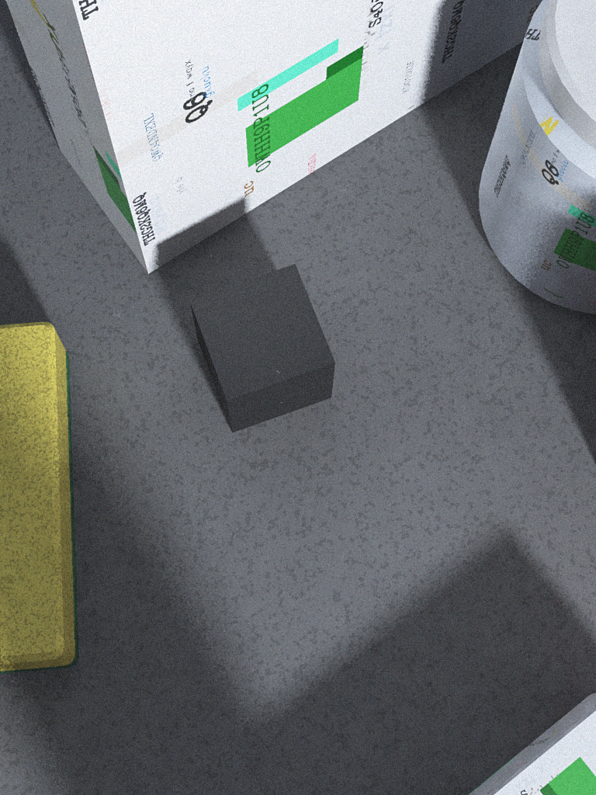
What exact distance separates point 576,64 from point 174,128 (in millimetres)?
115

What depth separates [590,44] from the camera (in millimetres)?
326

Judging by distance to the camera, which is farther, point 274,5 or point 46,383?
point 46,383

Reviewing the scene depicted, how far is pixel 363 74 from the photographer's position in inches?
15.54

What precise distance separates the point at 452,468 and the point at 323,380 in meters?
0.06

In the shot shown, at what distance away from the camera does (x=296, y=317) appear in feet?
1.25

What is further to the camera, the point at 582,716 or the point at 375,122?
the point at 375,122

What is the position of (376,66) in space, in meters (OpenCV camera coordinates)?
(0.026, -0.110, 0.396)

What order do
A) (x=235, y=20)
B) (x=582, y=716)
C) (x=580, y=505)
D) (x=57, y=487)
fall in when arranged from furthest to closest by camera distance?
(x=580, y=505), (x=57, y=487), (x=582, y=716), (x=235, y=20)

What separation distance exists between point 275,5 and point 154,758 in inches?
8.97

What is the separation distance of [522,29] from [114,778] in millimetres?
299

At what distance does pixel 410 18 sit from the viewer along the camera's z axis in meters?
0.38

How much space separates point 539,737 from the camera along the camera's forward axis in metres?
0.37

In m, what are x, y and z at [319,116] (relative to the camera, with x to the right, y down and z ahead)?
(0.007, -0.094, 0.401)

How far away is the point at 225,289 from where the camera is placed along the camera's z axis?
0.38m

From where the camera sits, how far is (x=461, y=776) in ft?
1.22

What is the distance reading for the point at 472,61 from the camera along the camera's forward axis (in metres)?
0.44
